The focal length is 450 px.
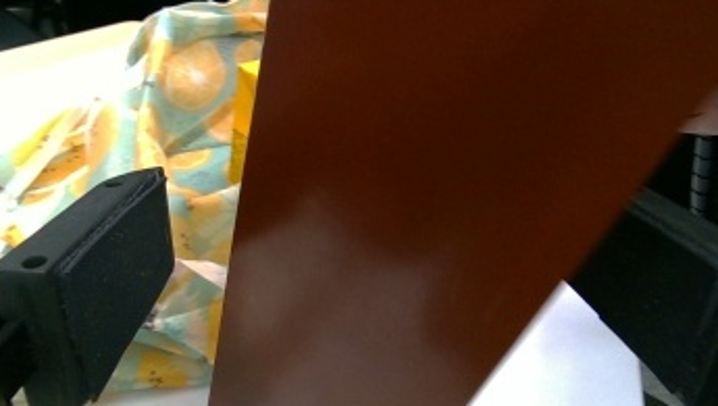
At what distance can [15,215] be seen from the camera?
17.5 cm

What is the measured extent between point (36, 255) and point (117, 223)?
0.61 inches

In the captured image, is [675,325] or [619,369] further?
[619,369]

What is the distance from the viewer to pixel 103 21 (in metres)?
1.190

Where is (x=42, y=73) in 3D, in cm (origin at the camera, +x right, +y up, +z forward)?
(-28.0, 11.4, 38.1)

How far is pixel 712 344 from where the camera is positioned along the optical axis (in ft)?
0.240

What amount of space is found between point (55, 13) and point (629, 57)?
1.199 m

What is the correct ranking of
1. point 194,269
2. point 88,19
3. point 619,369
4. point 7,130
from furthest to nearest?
point 88,19 → point 7,130 → point 619,369 → point 194,269

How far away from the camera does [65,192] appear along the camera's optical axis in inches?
7.59

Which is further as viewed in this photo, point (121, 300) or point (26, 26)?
point (26, 26)

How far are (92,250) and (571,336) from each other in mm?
274

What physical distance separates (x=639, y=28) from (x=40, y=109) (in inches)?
16.01

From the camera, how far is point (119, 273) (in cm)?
8.9

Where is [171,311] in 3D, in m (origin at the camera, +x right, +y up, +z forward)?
(-0.064, -0.037, 0.152)

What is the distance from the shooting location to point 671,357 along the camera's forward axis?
80 mm

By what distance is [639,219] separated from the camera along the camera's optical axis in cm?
8.5

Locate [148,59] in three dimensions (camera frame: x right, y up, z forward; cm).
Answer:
(-11.2, 7.7, 23.4)

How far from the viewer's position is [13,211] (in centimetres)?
17.6

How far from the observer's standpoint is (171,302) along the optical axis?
5.96 inches

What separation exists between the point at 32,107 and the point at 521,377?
0.392 meters

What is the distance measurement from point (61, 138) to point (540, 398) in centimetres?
27.1

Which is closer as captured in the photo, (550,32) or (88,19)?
(550,32)

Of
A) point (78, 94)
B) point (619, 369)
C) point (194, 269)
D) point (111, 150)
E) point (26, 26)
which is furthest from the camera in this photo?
point (26, 26)
